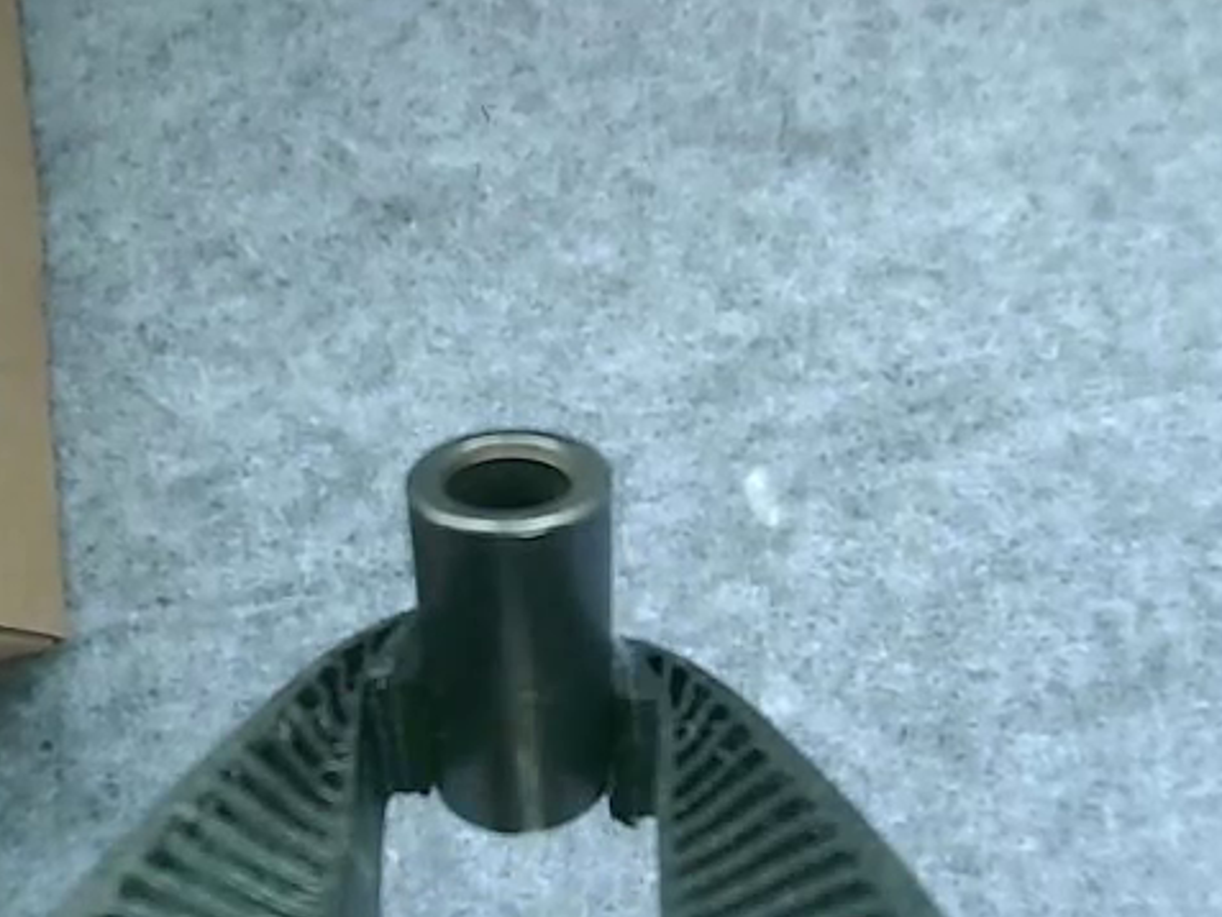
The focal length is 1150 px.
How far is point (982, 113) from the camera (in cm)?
18.9
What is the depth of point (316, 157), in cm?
20.3
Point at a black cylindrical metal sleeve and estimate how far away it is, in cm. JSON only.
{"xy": [521, 759], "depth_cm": 11.1}
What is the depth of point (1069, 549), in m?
0.169
